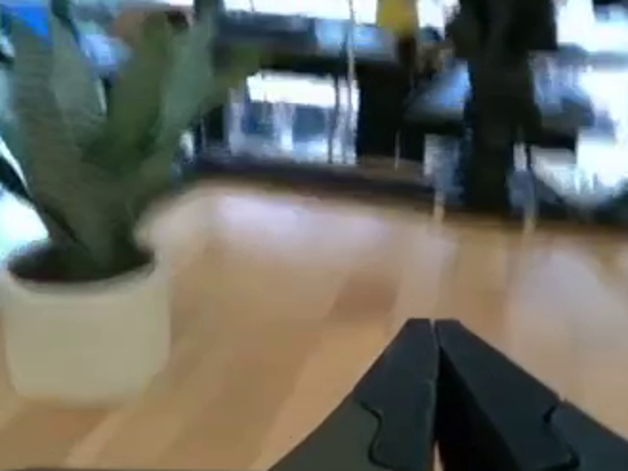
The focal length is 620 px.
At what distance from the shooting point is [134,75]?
32.6 centimetres

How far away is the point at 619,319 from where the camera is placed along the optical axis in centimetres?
50.7

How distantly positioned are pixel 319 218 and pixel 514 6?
334mm

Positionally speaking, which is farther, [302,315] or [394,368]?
[302,315]

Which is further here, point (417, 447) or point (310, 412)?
point (310, 412)

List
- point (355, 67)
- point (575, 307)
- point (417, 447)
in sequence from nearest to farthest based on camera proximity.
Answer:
point (417, 447)
point (575, 307)
point (355, 67)

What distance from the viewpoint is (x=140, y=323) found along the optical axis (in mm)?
379

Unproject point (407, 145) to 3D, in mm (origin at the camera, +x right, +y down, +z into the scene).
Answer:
(166, -157, 1079)

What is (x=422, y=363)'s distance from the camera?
8.4 centimetres

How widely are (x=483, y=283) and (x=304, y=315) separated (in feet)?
0.597

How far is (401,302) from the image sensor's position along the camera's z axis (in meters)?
0.517

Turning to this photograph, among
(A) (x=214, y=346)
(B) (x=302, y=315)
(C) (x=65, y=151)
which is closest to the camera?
(C) (x=65, y=151)

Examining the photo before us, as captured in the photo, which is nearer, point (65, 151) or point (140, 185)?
point (65, 151)

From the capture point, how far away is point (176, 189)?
0.759 meters

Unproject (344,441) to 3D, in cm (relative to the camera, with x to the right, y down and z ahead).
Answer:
(0.3, 2.1, 6.3)

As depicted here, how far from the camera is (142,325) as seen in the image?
38.1 cm

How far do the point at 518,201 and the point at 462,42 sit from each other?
324mm

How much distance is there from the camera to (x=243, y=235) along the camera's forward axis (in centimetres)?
63.6

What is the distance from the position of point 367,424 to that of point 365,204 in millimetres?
691

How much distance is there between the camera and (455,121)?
102.6 cm

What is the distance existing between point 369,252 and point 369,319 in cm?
13.5

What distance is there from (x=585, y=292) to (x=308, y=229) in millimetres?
285

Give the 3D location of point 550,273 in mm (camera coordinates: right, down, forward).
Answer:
(233, 38, 591)
